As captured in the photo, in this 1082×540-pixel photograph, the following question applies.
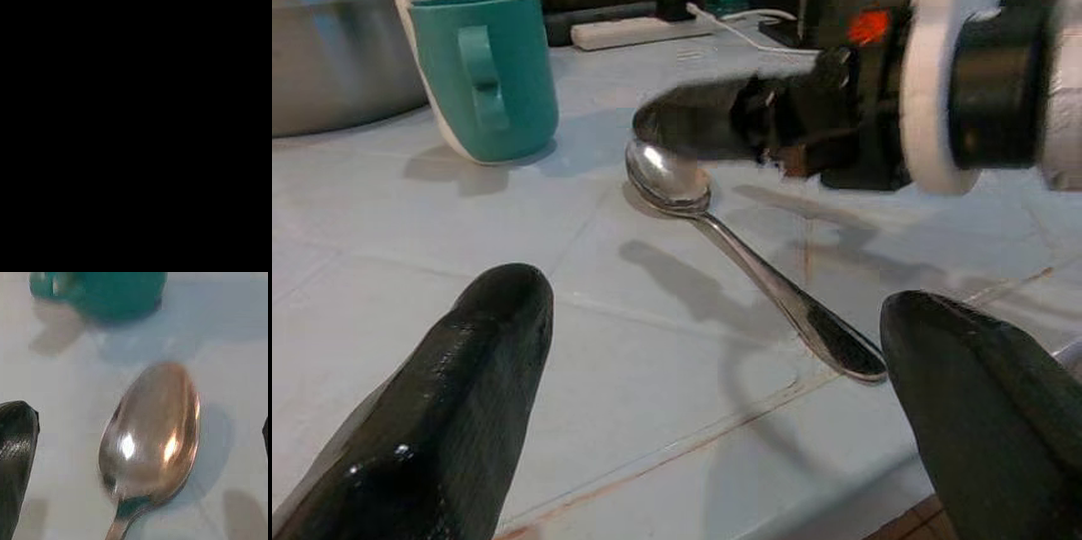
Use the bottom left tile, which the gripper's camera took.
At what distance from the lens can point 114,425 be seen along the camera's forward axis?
148mm

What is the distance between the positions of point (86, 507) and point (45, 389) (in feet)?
0.26

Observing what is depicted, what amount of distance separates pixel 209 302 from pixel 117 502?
0.16m

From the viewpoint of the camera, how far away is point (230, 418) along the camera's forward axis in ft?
0.54

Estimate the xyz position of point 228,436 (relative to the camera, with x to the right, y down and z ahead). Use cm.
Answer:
(4.2, 1.4, 15.7)

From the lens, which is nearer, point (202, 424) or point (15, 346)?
point (202, 424)

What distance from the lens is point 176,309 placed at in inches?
9.48

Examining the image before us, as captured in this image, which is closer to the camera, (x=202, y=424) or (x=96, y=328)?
(x=202, y=424)

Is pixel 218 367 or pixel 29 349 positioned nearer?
pixel 218 367

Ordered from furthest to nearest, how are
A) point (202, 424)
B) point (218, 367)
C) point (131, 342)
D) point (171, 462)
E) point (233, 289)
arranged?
point (233, 289) > point (131, 342) > point (218, 367) > point (202, 424) > point (171, 462)

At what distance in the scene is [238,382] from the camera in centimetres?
18.1

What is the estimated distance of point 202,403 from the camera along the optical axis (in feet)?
0.57

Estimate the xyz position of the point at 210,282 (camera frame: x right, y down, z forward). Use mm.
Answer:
(57, -93, 263)

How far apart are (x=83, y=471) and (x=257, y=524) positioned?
0.07 meters

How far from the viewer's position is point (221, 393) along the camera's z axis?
0.579 feet

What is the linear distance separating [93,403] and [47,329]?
90 millimetres

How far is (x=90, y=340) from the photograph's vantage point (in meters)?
0.23

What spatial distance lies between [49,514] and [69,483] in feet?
0.05

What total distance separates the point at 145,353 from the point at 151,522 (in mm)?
107

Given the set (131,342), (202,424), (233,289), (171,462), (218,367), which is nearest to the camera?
(171,462)

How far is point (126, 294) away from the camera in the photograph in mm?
209

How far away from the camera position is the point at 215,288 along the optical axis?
0.837ft

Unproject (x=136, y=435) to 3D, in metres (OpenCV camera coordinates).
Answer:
(0.001, 0.012, 0.140)
